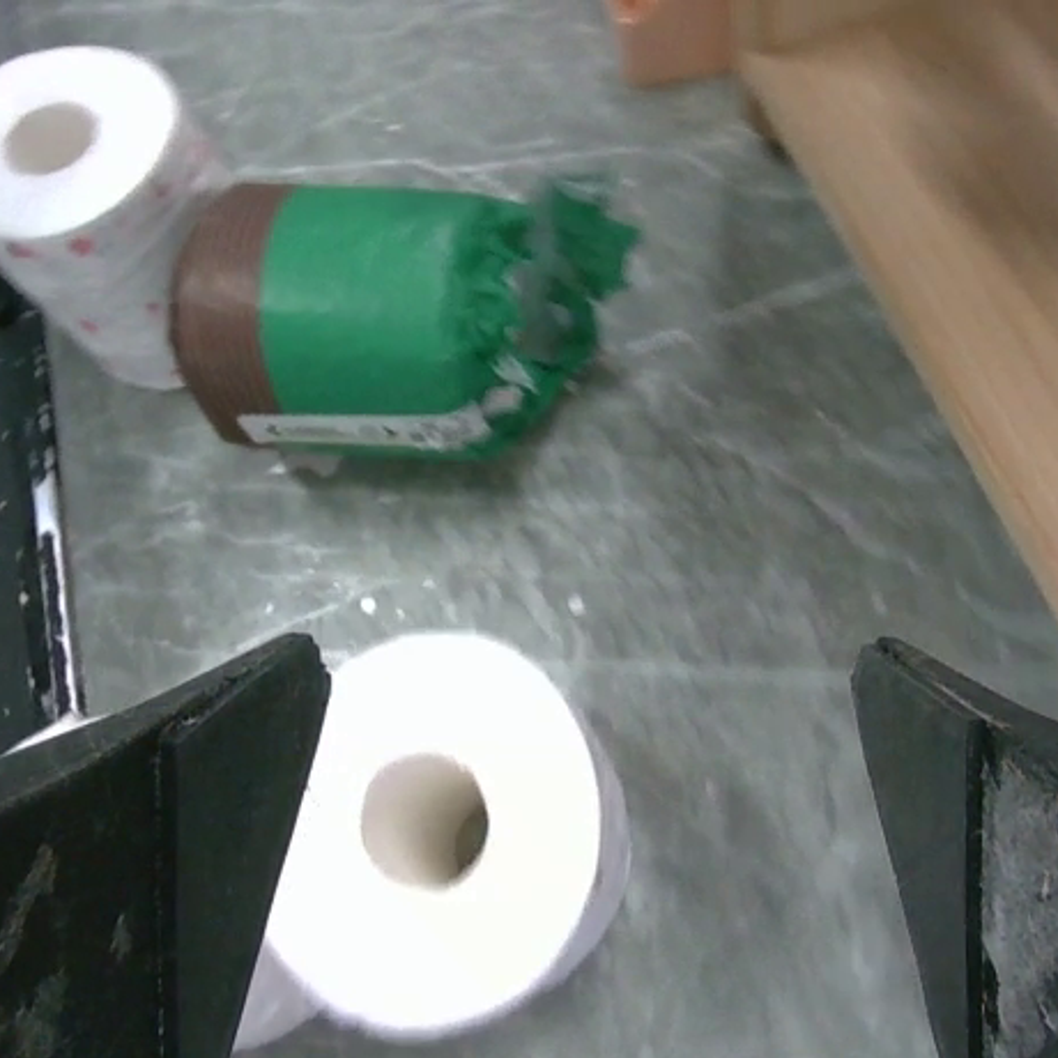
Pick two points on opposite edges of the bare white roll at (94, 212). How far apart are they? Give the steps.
Actual size ~ 10.5 cm
Edges: (21, 291), (186, 115)
Size in the image = sqrt((186 - 21)**2 + (291 - 115)**2) = 241 px
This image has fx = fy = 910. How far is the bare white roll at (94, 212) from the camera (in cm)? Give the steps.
Distance from the camera = focal length * actual size / size in the image = 910 * 10.5 / 241 = 39.6 cm
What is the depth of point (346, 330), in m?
0.35
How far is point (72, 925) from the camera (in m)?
0.08
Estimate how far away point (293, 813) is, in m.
0.14
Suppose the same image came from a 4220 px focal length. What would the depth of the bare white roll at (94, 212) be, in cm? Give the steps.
Distance from the camera = focal length * actual size / size in the image = 4220 * 10.5 / 241 = 183.9 cm
